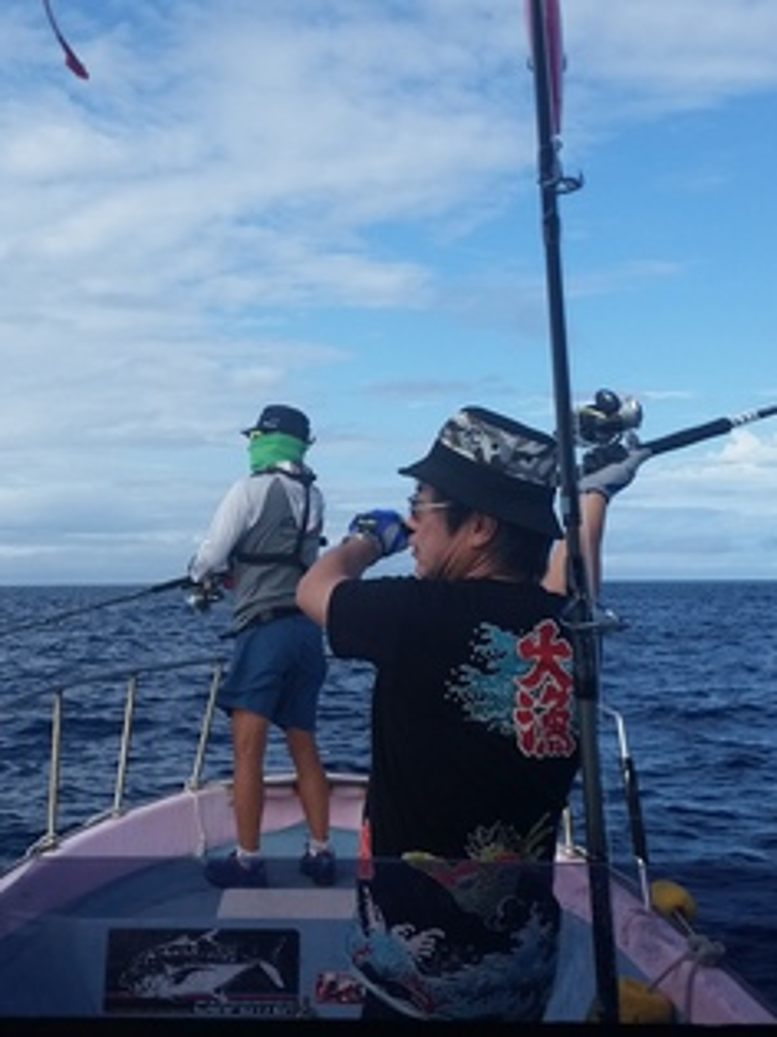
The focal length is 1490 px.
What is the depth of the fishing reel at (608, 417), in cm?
374.4
